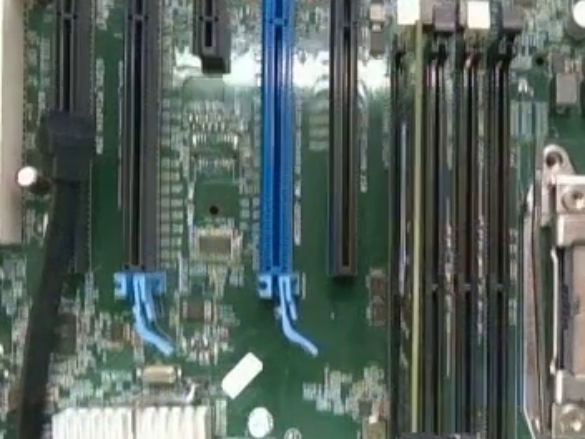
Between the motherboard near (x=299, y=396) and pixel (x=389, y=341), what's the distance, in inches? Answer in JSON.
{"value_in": 1.3}
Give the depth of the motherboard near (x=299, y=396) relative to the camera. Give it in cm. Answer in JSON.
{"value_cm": 20.2}
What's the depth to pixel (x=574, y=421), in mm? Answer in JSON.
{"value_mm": 193}
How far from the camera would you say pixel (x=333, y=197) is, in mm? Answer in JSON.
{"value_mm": 199}
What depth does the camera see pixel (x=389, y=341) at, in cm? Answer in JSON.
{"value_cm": 20.1}
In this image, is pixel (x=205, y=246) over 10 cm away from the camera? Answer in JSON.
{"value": true}
